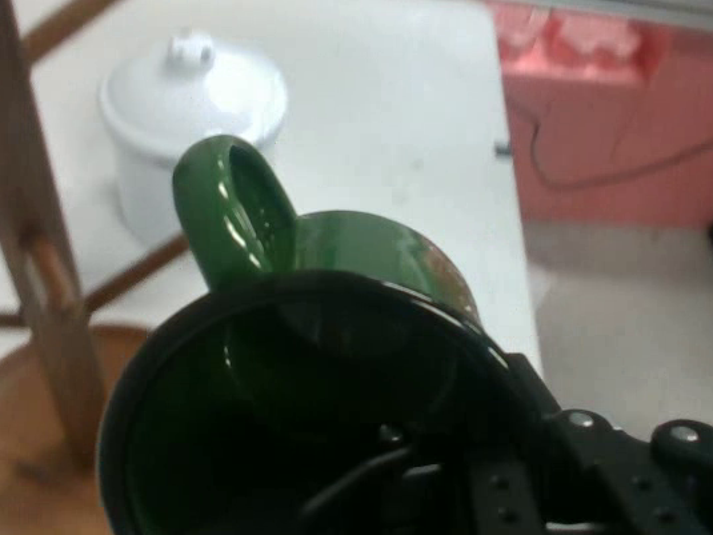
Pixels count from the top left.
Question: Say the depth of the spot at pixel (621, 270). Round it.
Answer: Maybe 144 cm.

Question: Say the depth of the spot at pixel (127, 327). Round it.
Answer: Maybe 48 cm.

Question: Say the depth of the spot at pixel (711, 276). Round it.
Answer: Maybe 146 cm.

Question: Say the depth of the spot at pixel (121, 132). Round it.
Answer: Maybe 45 cm.

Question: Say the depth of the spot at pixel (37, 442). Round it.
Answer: Maybe 42 cm.

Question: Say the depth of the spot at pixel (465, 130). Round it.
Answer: Maybe 65 cm.

